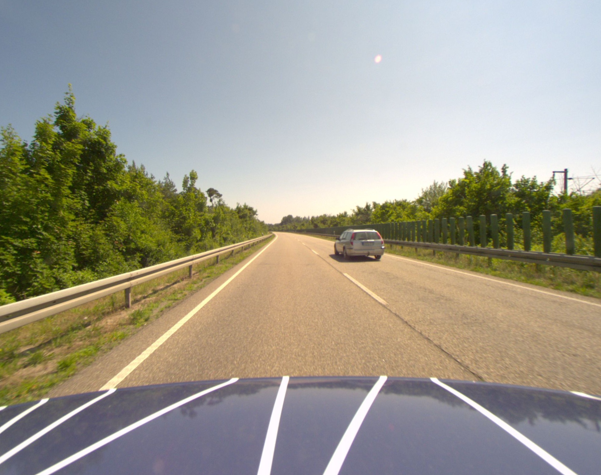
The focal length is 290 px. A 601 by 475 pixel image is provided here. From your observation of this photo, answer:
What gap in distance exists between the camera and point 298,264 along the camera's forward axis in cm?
1359

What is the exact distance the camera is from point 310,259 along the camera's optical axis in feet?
51.9

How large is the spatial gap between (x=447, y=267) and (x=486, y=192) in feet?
32.2

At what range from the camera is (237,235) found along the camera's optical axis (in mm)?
37005

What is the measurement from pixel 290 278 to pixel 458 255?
7217 mm

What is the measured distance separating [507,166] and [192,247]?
21.6 m

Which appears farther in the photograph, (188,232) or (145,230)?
(188,232)

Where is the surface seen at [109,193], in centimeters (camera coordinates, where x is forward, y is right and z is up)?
(1223, -842, 191)

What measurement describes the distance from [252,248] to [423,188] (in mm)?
26522

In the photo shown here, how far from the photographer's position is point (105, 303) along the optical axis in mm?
4987

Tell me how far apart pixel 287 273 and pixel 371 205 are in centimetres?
4259

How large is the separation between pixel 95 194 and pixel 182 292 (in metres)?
7.96

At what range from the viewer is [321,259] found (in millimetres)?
15377

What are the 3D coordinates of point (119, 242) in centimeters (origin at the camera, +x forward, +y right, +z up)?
(1115, -727, -19)

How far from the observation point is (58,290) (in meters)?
7.68

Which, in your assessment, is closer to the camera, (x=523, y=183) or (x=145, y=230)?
(x=145, y=230)

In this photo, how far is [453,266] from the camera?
11465 millimetres

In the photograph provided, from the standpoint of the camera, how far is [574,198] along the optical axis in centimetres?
1721

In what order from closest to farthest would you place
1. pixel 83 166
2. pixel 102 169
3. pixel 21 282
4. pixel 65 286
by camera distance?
1. pixel 21 282
2. pixel 65 286
3. pixel 83 166
4. pixel 102 169

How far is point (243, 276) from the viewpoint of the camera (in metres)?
10.6

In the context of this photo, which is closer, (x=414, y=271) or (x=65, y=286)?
(x=65, y=286)

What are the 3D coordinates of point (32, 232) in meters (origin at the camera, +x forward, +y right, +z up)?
(7.29, -7.14, 0.14)

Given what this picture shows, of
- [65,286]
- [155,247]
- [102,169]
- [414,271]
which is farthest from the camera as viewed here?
[155,247]
